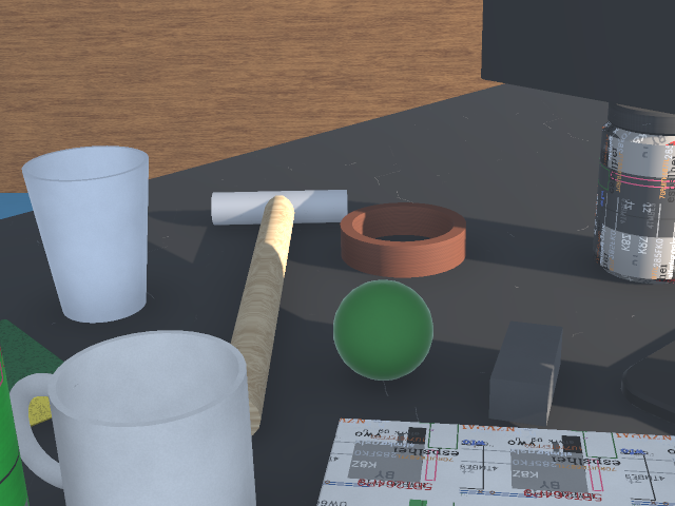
Which is farther away in this picture, the block near (525, 373) or pixel (539, 78)?

pixel (539, 78)

Along the viewing direction, how far away is the mug near (145, 451)?

36.3cm

please estimate depth for pixel (30, 224)

81.0cm

Taking 31cm as the threshold, is the ball near (383, 330) beyond it from the camera?

yep

How much farther from the camera is pixel (84, 167) than pixel (639, 469)?

22.8cm

whether pixel (593, 253) is farther from the viewer than pixel (208, 400)

yep

Using depth, how far is pixel (593, 253) from the ball near (383, 330)?

24.1cm

